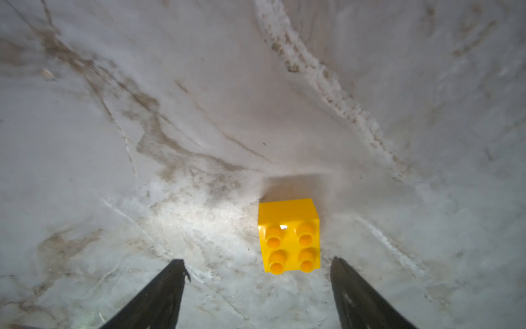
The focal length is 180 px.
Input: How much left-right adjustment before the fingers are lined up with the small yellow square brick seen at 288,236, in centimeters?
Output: Best guess: 1.5 centimeters to the right.
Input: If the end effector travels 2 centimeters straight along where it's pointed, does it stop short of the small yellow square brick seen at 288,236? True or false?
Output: false
